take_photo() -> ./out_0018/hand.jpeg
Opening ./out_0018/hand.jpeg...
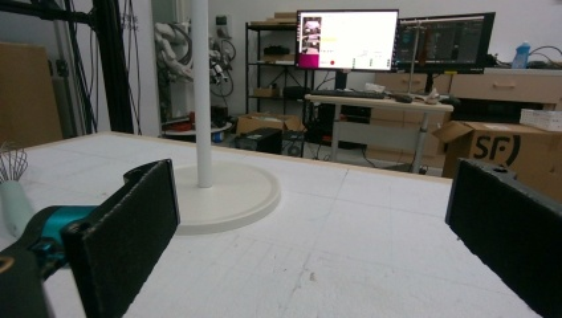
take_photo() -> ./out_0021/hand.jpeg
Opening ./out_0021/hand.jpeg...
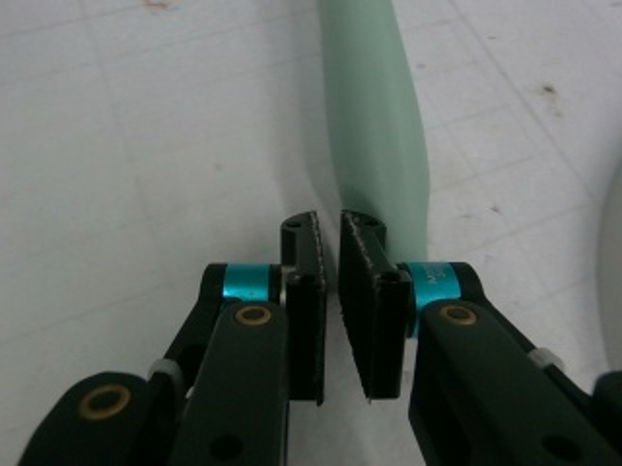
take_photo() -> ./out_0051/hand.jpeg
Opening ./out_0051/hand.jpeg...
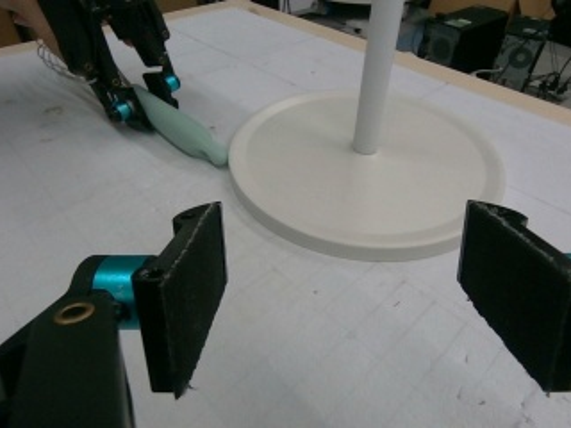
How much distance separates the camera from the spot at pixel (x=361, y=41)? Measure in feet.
1.7 ft
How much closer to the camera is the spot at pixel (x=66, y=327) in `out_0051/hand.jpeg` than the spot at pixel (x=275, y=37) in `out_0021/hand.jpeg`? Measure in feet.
0.3 ft
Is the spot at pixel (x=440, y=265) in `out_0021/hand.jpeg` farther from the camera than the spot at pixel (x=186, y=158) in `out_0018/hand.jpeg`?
No
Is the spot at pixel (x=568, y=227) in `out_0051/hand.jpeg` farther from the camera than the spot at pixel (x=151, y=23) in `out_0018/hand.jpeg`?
No
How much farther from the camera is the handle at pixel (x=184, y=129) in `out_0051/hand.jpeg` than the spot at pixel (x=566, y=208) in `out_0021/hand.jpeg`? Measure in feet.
0.6 ft
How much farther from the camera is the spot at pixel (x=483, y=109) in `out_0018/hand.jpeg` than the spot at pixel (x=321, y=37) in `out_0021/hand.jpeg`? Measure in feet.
6.9 ft
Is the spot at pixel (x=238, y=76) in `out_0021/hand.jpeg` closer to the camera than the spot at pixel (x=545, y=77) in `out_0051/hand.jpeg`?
Yes
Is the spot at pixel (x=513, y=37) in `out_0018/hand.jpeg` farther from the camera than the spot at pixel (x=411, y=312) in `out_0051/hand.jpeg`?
Yes
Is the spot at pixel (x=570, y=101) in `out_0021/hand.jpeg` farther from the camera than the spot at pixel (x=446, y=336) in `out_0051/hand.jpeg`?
No
